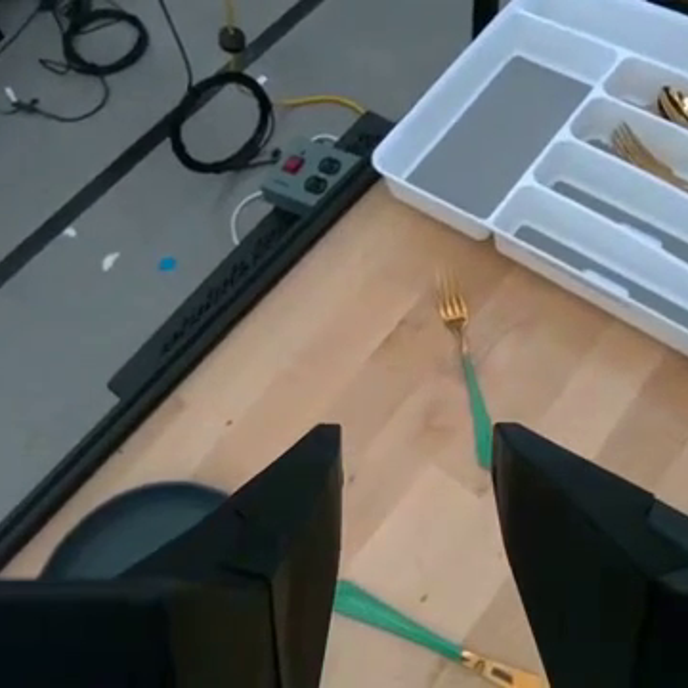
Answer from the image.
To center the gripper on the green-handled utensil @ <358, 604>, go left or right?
left

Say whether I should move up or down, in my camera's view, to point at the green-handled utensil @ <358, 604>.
down

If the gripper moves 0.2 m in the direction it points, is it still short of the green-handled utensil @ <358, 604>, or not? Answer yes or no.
yes

